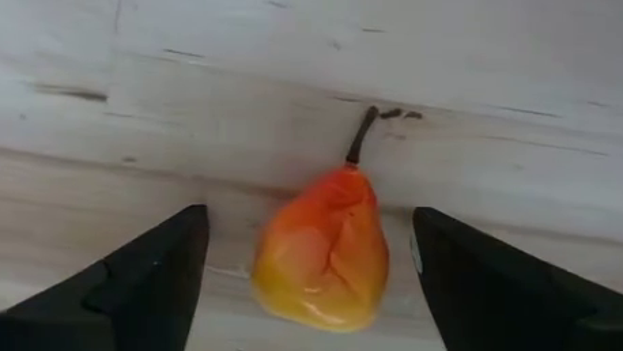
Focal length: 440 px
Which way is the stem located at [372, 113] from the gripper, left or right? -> right
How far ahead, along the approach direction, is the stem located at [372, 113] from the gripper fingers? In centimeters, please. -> 0.7 cm
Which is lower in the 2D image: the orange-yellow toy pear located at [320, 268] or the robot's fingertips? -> the orange-yellow toy pear located at [320, 268]
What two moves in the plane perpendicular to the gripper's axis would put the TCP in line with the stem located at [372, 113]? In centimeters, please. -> 1.4 cm right, then 2.6 cm up
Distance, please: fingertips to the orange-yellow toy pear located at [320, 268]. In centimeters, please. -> 2.0 cm
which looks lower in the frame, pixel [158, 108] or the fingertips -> the fingertips
